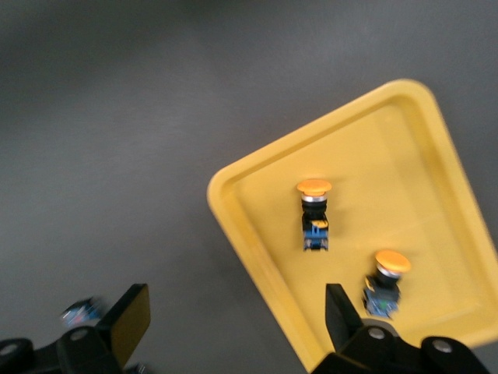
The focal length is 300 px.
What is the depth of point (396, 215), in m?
0.363
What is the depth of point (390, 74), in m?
0.325
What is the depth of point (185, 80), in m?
0.353
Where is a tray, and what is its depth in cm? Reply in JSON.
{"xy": [257, 225], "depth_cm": 38.6}
